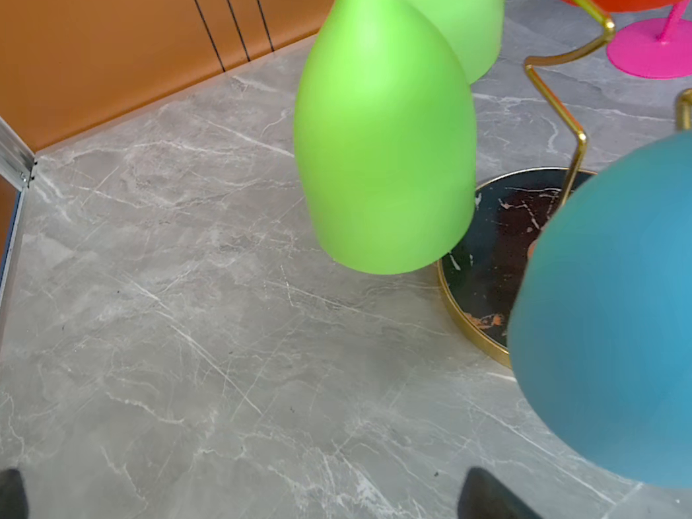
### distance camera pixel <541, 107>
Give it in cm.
45.2 centimetres

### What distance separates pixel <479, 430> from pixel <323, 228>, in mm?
186 millimetres

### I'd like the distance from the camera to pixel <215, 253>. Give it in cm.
42.3 centimetres

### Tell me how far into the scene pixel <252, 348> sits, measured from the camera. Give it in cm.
36.9 centimetres

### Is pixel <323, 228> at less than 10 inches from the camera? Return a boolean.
true

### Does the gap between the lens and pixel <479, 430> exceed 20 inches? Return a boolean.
false

